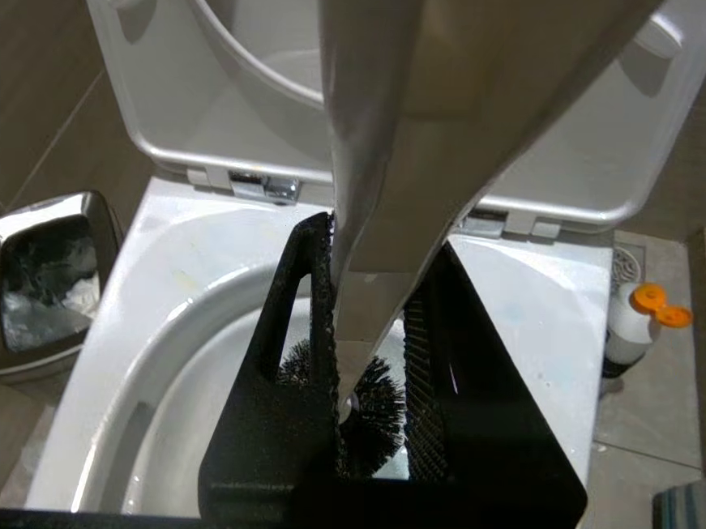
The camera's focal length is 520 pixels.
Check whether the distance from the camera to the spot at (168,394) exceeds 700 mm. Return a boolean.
false
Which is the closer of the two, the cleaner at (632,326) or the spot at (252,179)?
spot at (252,179)
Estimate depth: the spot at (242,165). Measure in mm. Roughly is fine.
428
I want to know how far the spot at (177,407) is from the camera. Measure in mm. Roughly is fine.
455
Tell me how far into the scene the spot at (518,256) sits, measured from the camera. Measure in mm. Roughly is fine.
421
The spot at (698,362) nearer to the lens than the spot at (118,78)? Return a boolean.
false
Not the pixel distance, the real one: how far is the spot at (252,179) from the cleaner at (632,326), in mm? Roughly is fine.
429
